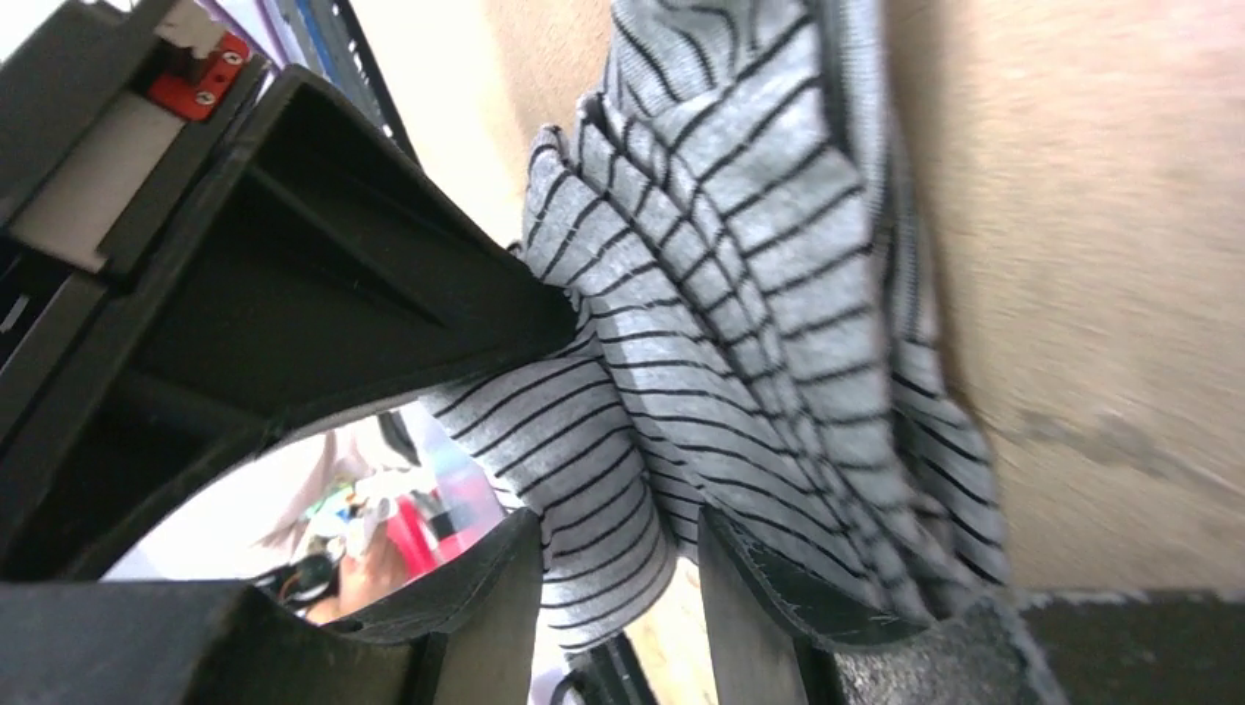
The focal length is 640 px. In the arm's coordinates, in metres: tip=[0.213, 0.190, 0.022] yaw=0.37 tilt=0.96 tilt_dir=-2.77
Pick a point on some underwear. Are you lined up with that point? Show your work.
Underwear: pixel (734, 265)
Where the gripper would land if lowered straight down: (679, 484)
Gap right in the picture ≈ 0.012 m
Gap up in the picture ≈ 0.069 m
Picture right, in the arm's axes = (cos(yaw), sin(yaw)) = (cos(0.37), sin(0.37)) = (0.932, 0.362)
Picture up, in the arm's axes = (-sin(yaw), cos(yaw)) = (-0.362, 0.932)
Move = gap right × picture right + gap up × picture up = 0.012 × (0.932, 0.362) + 0.069 × (-0.362, 0.932) = (-0.014, 0.069) m
Target = tip + move = (0.213, 0.190) + (-0.014, 0.069) = (0.199, 0.259) m
Distance to move = √((-0.014)² + 0.069²) = 0.070 m
Lined up (within 0.02 m)? 0.070 ≥ 0.02, so no
